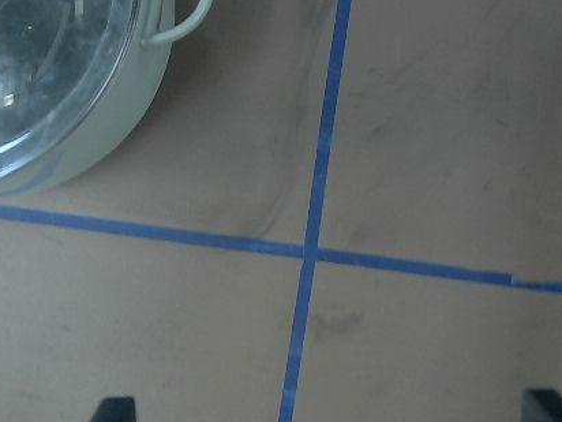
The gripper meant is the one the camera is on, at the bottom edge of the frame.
Prompt: In the end effector's frame, what is the left/right and up/down move toward the pot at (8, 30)? A rough figure will do.
Response: Left: 18 centimetres and up: 13 centimetres

Prompt: how far away is the pot from the camera in this shot
A rough figure will do.
Response: Roughly 39 centimetres

